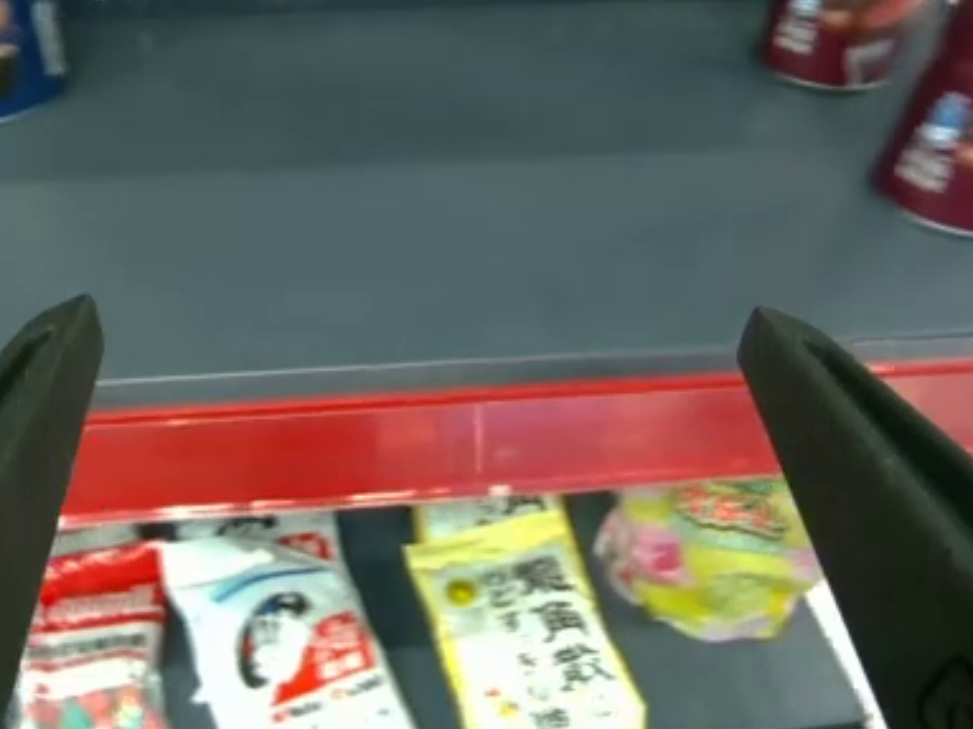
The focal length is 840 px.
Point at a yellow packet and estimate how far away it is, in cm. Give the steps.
Pixel: (550, 699)
Opposite edges: (448, 671), (600, 622)
Size in the image = sqrt((600 - 448)^2 + (671 - 622)^2) = 160 px
Actual size ≈ 12.0 cm
Depth = focal length * actual size / size in the image = 840 * 12.0 / 160 = 63.0 cm
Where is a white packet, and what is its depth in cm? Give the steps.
Pixel: (301, 694)
Opposite edges: (205, 700), (368, 622)
Size in the image = sqrt((368 - 205)^2 + (700 - 622)^2) = 181 px
Actual size ≈ 12.4 cm
Depth = focal length * actual size / size in the image = 840 * 12.4 / 181 = 57.5 cm
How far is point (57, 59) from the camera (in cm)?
39.3
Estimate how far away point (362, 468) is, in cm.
26.6
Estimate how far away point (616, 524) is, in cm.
65.3
